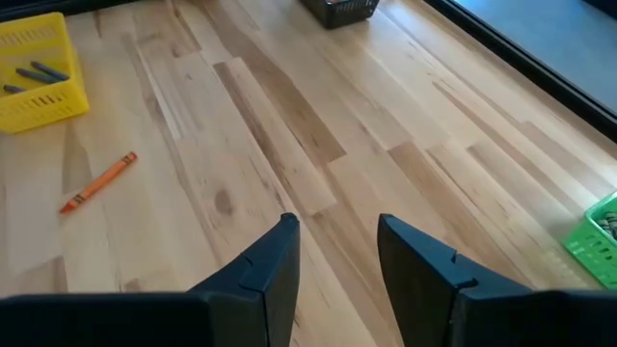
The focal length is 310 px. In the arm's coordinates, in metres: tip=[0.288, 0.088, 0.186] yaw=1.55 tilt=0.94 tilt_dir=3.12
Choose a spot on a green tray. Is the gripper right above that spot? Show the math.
Green tray: pixel (590, 244)
Where the gripper would land: (328, 318)
Error right in the image ≈ 0.248 m
Error up in the image ≈ 0.060 m
Image right, in the arm's axes = (cos(yaw), sin(yaw)) = (cos(1.55), sin(1.55)) = (0.021, 1.000)
Image up, in the arm's axes = (-sin(yaw), cos(yaw)) = (-1.000, 0.021)
Move = error right · image right + error up · image up = 0.248 · (0.021, 1.000) + 0.060 · (-1.000, 0.021) = (-0.055, 0.249) m
Target = tip + move = (0.288, 0.088) + (-0.055, 0.249) = (0.233, 0.337) m
Length of the move = √((-0.055)² + 0.249²) = 0.255 m
Lined up (within 0.02 m)? 0.255 ≥ 0.02, so no
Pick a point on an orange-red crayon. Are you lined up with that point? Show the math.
Orange-red crayon: pixel (127, 160)
Where the gripper would land: (328, 318)
Error right in the image ≈ -0.226 m
Error up in the image ≈ 0.163 m
Image right, in the arm's axes = (cos(yaw), sin(yaw)) = (cos(1.55), sin(1.55)) = (0.021, 1.000)
Image up, in the arm's axes = (-sin(yaw), cos(yaw)) = (-1.000, 0.021)
Move = error right · image right + error up · image up = -0.226 · (0.021, 1.000) + 0.163 · (-1.000, 0.021) = (-0.168, -0.223) m
Target = tip + move = (0.288, 0.088) + (-0.168, -0.223) = (0.120, -0.135) m
Length of the move = √((-0.168)² + (-0.223)²) = 0.279 m
Lined up (within 0.02 m)? 0.279 ≥ 0.02, so no
